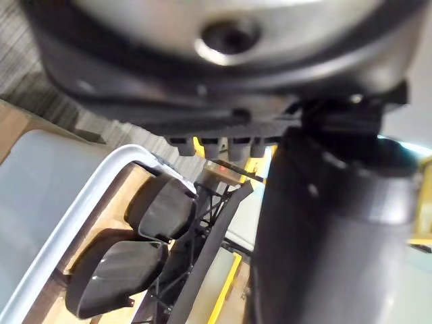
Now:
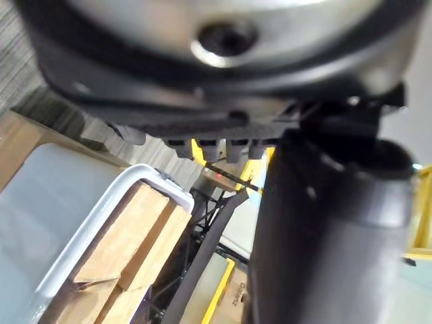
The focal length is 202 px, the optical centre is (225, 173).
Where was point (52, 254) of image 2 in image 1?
[39, 245]
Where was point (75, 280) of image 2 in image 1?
[64, 272]
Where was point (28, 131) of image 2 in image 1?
[15, 118]
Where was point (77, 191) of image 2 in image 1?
[64, 176]
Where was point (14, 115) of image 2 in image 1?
[1, 102]
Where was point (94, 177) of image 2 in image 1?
[82, 160]
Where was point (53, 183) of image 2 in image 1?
[39, 170]
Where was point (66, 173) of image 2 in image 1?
[53, 157]
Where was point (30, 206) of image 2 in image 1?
[16, 195]
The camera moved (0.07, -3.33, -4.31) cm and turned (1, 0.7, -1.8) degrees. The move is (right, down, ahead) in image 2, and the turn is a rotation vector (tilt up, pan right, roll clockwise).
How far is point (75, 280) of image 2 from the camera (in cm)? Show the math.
In image 1: (64, 272)
Lens distortion: small
Without the rotation = (64, 272) rotated by (-1, -0.7, 1.8) degrees = (55, 272)
Shift in x = 55 - 75 = -20 px
Pixels from centre = 55 - 225 = -170 px
Depth = (focal length * move right - pixels from centre * move ahead) / shift = (202 * 0.07 - (-170) * (-4.31)) / (-20) = (14.14 - 732.7) / (-20) = -718.56 / (-20) = 35.9 cm
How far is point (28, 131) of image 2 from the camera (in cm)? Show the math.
In image 1: (15, 118)
Lens distortion: too large to triangulate
Estimated depth: about 52.1 cm
